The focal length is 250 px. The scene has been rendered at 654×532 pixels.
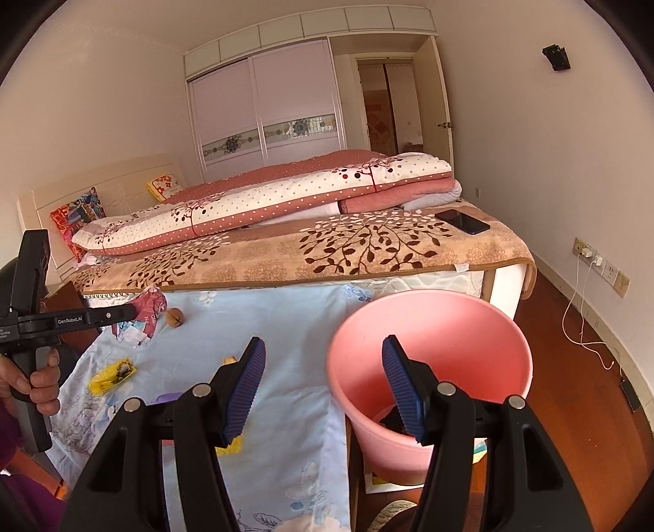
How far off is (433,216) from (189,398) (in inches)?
27.00

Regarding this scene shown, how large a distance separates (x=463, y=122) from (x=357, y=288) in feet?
7.803

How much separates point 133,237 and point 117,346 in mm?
691

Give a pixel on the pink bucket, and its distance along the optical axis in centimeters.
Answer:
(433,327), 33.4 centimeters

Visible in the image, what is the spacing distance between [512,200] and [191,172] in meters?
3.087

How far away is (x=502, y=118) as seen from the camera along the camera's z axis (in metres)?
1.180

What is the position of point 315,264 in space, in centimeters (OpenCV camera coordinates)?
(-2.0, -2.8, 53.7)

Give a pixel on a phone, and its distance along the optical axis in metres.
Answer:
(464, 221), 0.552 metres

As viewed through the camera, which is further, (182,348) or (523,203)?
(523,203)

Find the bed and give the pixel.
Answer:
(327, 246)

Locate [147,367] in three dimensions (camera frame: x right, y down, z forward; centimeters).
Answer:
(-27.8, 14.1, 30.6)

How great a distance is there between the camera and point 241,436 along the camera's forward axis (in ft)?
0.686

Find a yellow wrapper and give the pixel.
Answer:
(113, 370)

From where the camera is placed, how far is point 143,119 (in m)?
1.535

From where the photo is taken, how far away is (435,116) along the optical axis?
2225 millimetres

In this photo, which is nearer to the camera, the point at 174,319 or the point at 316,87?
the point at 174,319

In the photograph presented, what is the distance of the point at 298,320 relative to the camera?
14.53 inches

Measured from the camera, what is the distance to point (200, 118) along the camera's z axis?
2.332 m

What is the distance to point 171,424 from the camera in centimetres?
6.2

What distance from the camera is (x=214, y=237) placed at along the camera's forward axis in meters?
0.787

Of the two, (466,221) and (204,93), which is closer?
(466,221)
